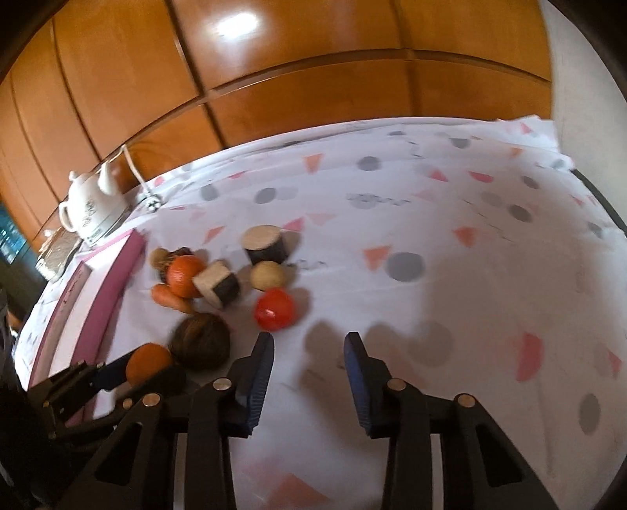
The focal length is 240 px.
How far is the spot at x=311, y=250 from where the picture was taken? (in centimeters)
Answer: 20.9 centimeters.
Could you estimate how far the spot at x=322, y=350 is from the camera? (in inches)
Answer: 5.7 inches.
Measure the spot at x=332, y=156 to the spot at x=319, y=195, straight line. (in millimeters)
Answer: 63 millimeters.
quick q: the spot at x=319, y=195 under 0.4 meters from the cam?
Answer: Yes.
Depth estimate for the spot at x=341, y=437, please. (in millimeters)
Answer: 104 millimeters.
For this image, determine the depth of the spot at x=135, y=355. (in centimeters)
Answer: 12.5 centimeters.
